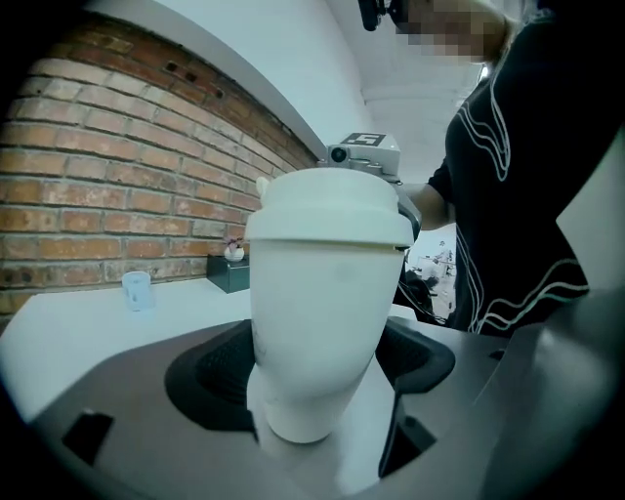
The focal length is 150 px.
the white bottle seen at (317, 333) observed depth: 2.0 inches.
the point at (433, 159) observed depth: 88.3 inches.
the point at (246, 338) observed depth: 2.6 inches.
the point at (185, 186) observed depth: 12.3 inches.
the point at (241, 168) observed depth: 18.2 inches.
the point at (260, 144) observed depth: 19.8 inches.
